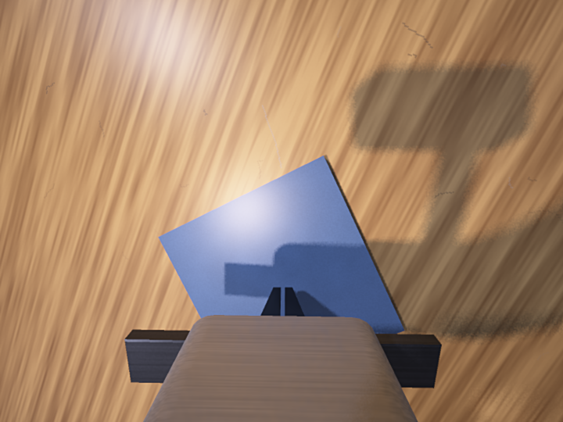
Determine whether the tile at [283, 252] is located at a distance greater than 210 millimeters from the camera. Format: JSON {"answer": false}
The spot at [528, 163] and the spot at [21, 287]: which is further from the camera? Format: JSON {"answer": "spot at [21, 287]"}
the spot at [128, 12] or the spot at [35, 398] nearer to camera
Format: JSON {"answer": "spot at [128, 12]"}
